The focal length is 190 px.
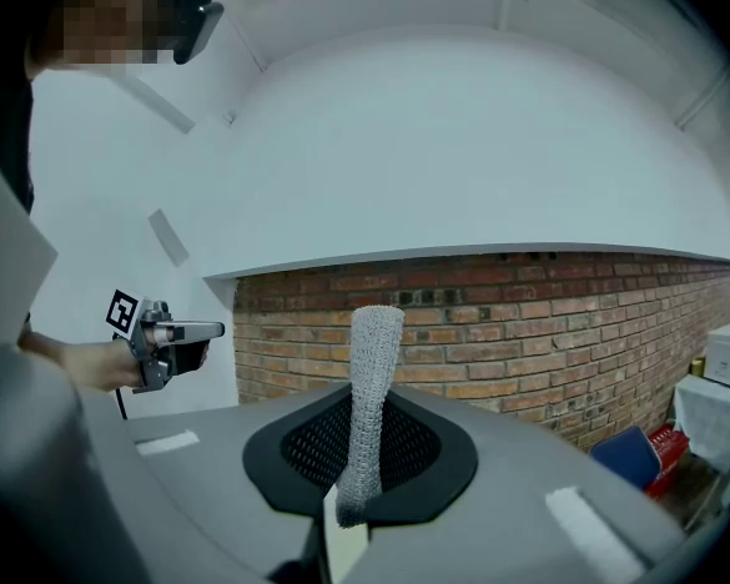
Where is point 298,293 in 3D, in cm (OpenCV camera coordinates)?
(-24.2, 0.7, 66.2)

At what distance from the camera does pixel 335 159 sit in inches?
20.11

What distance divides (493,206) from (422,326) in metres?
0.38

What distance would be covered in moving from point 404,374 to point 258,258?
579 millimetres

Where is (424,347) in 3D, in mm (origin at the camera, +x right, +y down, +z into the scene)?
(180, 167, 534)

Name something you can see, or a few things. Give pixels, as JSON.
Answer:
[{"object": "grey knit cloth", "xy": [368, 402]}]

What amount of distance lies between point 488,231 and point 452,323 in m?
0.28

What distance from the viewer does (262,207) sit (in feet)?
1.83

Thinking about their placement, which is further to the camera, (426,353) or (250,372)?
(250,372)

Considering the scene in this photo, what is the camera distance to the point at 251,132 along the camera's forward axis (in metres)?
0.64

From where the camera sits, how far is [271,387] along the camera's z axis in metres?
0.65

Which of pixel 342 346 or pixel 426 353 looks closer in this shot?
pixel 426 353

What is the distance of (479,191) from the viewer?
399 mm

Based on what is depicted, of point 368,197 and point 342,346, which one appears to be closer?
point 368,197

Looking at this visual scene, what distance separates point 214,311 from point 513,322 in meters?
1.10

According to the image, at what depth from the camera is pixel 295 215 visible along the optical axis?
52.0 centimetres

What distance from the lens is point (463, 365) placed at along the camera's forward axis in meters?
0.50

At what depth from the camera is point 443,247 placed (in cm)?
42.6
